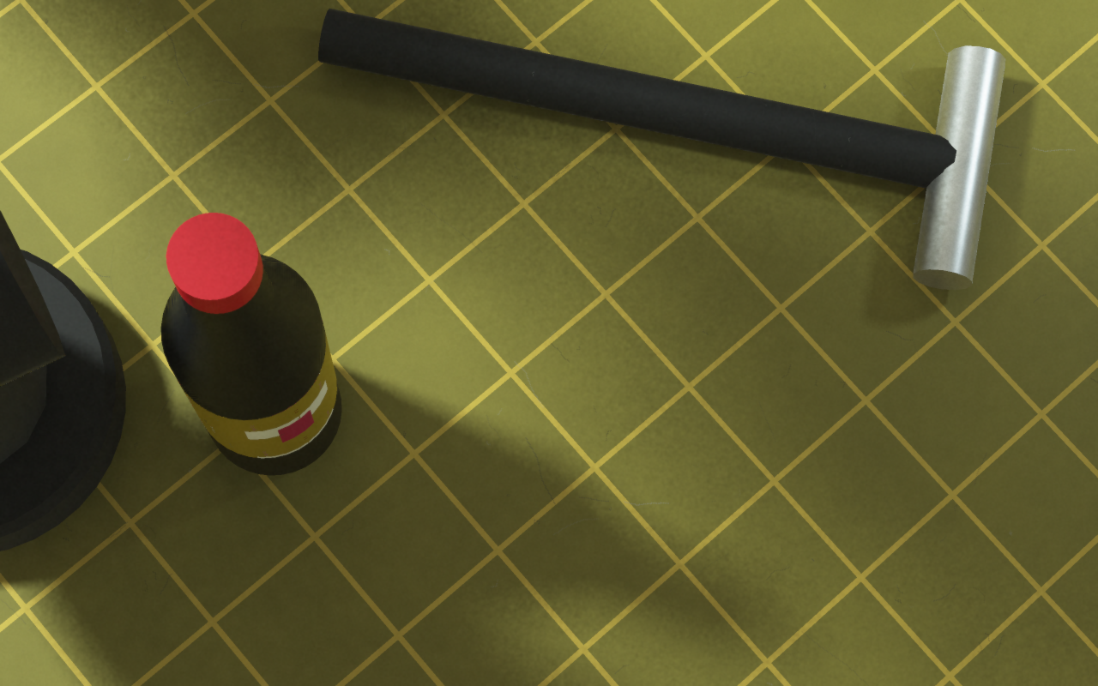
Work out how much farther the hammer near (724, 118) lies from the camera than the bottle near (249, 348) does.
About 18.9 cm.
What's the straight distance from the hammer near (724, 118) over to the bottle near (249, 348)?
They're about 28.5 cm apart.
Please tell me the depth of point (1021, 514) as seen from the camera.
Roughly 86.3 cm from the viewpoint.
